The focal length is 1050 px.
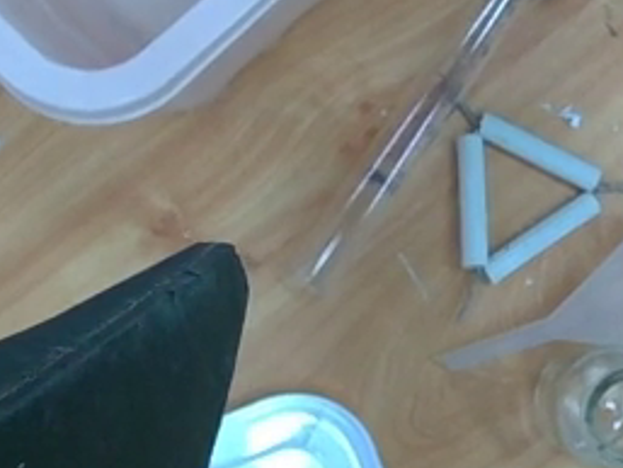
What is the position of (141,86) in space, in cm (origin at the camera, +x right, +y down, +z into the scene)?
(-4.4, -4.0, 29.4)

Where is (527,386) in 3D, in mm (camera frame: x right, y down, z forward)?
(88, 62, 424)

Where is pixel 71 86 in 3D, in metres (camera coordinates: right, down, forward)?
(-0.062, -0.040, 0.296)

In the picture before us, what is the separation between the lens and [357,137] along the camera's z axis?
17.18 inches

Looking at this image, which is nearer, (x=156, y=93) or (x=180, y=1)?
(x=156, y=93)

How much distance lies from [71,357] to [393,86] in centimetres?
34.2

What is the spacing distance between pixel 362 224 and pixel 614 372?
0.128 meters

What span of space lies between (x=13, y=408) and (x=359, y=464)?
1.083 feet

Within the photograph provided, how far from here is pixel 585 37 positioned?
1.419 feet

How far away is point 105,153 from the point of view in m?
0.443

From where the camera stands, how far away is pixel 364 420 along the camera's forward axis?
0.428 metres

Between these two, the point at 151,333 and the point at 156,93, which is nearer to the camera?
the point at 151,333

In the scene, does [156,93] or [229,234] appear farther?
[229,234]

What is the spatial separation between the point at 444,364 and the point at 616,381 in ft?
0.293

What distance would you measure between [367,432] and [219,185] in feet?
0.376

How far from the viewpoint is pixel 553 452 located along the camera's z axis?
0.423 meters

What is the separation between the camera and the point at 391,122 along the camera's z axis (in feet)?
1.429

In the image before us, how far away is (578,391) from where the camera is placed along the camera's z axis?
37.1 centimetres

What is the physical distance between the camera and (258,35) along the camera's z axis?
38.3 cm

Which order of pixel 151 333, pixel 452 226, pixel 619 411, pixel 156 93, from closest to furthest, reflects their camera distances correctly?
pixel 151 333, pixel 156 93, pixel 619 411, pixel 452 226

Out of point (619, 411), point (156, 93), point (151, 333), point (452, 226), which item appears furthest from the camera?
point (452, 226)

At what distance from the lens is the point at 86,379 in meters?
0.109
